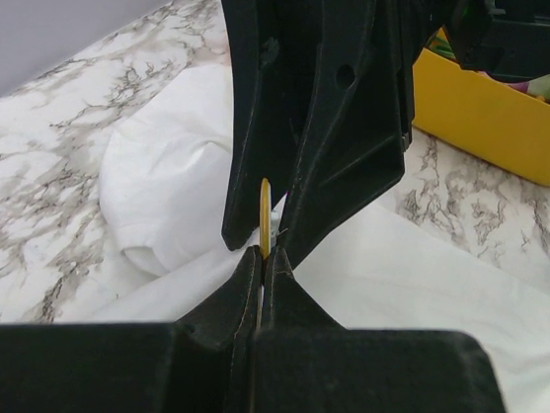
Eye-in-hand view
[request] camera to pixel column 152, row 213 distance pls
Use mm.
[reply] around 402 mm
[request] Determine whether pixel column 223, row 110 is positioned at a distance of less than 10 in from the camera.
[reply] no
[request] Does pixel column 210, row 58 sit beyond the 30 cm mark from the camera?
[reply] yes
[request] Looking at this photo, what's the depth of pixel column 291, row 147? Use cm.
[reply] around 19.7 cm
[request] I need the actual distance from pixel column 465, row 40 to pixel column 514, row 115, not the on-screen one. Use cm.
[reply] around 31.3 cm
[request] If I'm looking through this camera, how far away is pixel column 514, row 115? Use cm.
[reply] around 46.7 cm
